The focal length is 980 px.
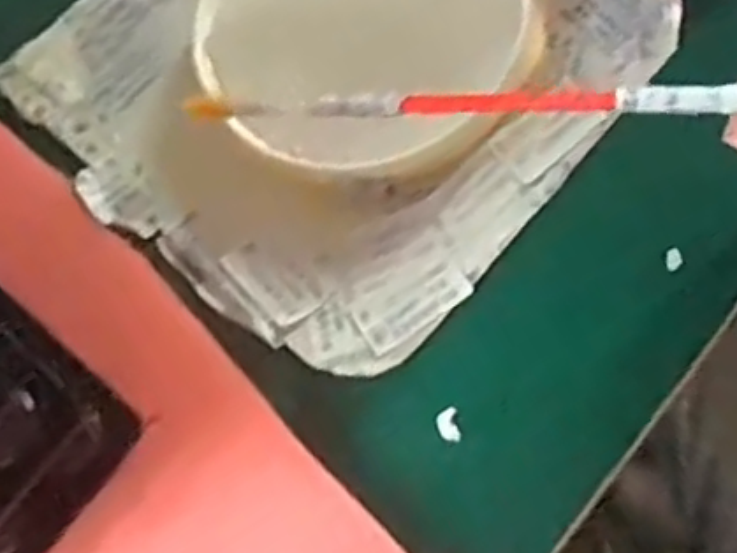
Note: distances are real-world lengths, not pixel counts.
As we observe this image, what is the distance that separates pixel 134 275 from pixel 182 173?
0.039 m

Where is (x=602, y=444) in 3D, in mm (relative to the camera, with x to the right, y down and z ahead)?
(76, 54, 316)

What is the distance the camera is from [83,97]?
0.390 meters

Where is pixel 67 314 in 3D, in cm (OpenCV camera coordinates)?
(-9.7, 1.1, 35.7)

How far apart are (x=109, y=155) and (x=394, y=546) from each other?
17.4 centimetres

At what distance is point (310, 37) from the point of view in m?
0.349

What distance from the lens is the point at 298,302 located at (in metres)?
0.345

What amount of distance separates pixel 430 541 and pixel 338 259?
97 mm

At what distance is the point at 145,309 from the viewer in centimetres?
35.6

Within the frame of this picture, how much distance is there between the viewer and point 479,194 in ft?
1.095

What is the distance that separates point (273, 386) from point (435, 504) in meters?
0.066

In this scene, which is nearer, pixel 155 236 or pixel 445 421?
pixel 445 421

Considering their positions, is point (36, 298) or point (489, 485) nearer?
point (489, 485)

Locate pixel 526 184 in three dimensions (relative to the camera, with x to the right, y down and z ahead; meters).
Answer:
(0.054, -0.031, 0.329)

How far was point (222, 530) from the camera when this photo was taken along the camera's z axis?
32.8 cm

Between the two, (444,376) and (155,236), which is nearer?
(444,376)

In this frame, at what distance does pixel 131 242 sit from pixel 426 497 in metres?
0.137

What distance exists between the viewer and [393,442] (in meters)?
0.323

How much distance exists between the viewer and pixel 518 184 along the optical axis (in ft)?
1.082

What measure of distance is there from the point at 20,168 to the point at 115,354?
0.084m

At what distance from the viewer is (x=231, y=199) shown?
36.2cm
